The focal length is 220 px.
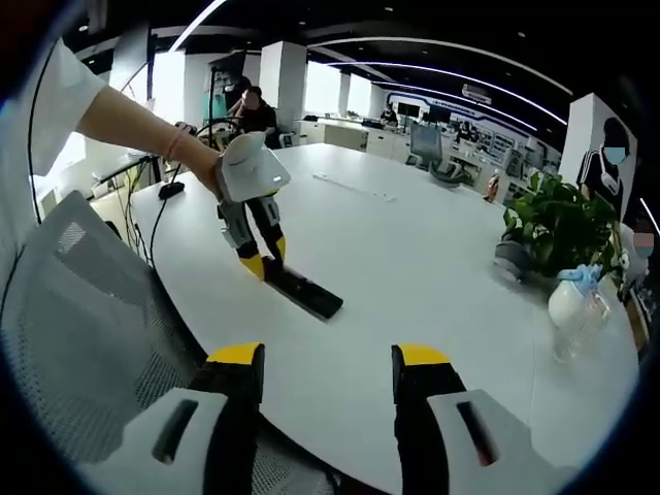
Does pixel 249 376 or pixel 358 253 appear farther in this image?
pixel 358 253

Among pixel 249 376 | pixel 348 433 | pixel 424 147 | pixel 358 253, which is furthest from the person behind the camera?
pixel 424 147

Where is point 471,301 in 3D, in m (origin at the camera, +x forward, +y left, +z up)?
(0.308, -0.248, -0.092)

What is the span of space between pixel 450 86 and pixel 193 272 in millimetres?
6499

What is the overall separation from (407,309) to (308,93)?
544.4 centimetres

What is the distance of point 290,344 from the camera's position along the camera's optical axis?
0.783 ft

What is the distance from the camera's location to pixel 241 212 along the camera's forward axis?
0.265 m

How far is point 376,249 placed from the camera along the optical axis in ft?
1.345

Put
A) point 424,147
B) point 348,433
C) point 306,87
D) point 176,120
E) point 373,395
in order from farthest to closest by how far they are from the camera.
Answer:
point 306,87 > point 176,120 > point 424,147 > point 373,395 > point 348,433

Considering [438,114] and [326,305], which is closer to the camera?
[326,305]

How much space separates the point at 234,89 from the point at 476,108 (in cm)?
552.0

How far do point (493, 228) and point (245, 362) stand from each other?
75.4cm

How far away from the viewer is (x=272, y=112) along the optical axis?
6.896 ft

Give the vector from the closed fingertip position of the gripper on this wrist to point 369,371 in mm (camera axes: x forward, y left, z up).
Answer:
(89, -36, -85)

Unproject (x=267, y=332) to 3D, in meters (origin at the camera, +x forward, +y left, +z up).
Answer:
(0.249, 0.075, -0.105)

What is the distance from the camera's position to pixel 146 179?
86.5 cm

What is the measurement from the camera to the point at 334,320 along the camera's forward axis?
274 mm

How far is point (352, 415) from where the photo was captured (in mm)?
174

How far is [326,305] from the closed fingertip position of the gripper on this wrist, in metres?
0.161

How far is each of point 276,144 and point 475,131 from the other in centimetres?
471.5

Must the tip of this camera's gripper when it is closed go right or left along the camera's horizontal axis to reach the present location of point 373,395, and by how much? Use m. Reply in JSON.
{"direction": "right", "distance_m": 0.038}

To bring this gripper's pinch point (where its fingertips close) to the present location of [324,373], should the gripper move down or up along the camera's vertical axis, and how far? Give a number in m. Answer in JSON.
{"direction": "down", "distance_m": 0.083}

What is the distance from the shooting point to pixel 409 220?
1.717 ft

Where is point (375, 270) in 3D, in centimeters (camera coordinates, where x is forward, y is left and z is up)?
(35.9, -8.1, -3.8)

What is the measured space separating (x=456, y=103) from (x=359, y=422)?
21.182ft

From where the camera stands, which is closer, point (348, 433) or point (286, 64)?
point (348, 433)

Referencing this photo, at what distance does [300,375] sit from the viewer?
0.208 meters
